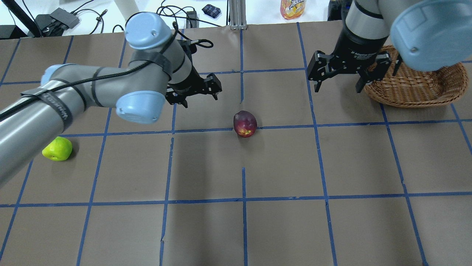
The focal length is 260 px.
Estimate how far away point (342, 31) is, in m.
0.441
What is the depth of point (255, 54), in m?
1.014
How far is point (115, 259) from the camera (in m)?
0.738
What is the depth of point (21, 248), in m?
0.765
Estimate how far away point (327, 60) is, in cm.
49.9
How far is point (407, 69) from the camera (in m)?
0.925
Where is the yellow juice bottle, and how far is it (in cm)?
(290, 9), 114.1 cm
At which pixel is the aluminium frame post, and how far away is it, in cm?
(238, 20), 102.5 cm
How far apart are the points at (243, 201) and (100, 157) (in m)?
0.504
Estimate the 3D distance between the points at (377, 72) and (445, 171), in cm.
50.2
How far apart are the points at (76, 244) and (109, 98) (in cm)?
54.7
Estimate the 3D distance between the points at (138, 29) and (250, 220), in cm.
57.6
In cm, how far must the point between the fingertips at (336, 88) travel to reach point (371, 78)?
7.2
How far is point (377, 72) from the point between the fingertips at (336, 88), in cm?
8.5
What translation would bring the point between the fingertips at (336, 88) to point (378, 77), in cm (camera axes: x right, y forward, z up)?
6.1, -6.0, 1.2
